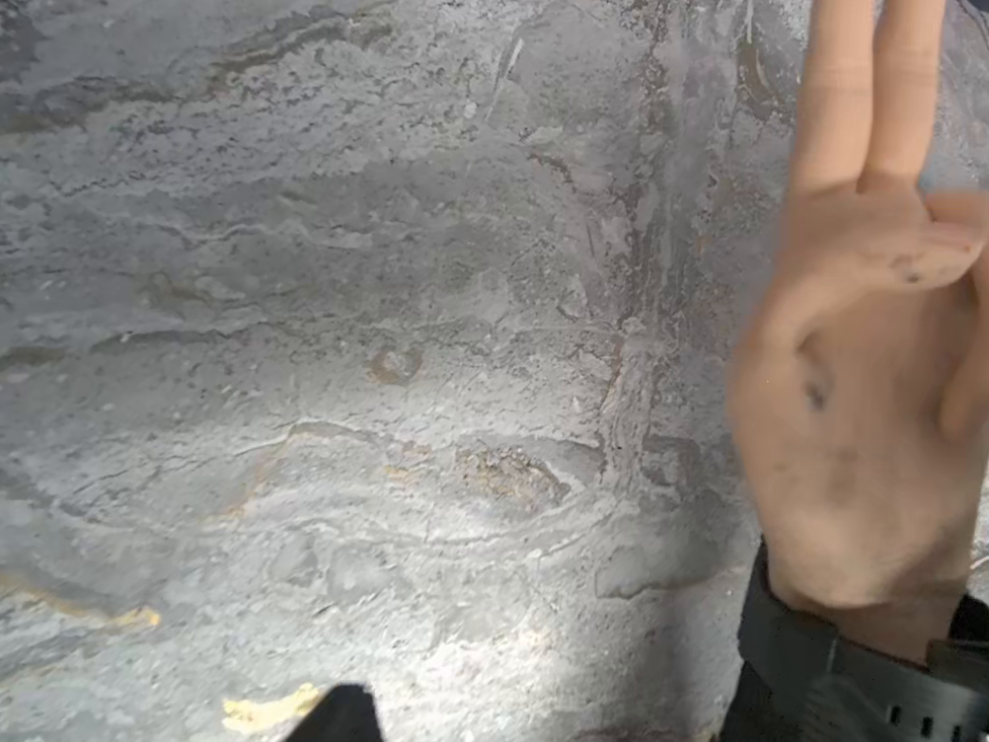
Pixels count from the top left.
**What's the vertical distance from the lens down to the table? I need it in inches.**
8.0 inches

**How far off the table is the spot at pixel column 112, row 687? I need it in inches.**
0.0 inches

